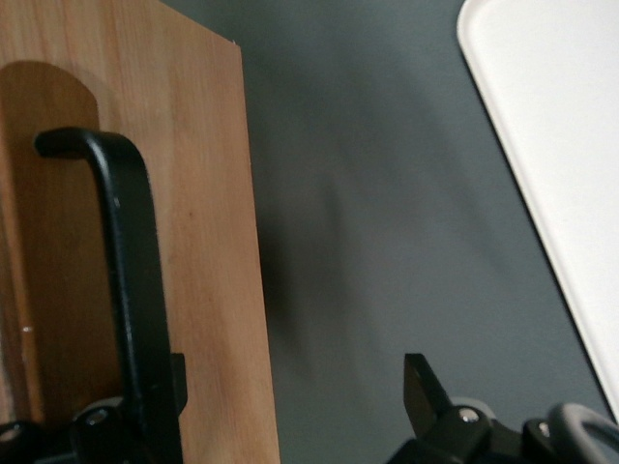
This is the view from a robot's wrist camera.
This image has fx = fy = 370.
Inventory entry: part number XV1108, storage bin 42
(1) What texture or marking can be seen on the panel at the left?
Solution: It has a natural wood grain with fine streaks running along it.
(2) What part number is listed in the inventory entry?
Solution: XV1108
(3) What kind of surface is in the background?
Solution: A plain dark grey surface
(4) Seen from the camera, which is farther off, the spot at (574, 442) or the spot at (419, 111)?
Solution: I'd go with the spot at (419, 111).
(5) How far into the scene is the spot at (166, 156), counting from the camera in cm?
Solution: 17.0 cm.
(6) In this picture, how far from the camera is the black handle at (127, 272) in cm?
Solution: The depth is 10.3 cm.
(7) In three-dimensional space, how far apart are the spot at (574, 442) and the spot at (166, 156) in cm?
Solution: The distance is about 17.4 cm.
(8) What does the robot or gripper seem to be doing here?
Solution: It seems to be reaching for the black handle on a wooden panel, perhaps to pull it.
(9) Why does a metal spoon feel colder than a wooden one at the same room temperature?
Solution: Metal conducts heat away from your skin faster than wood does.
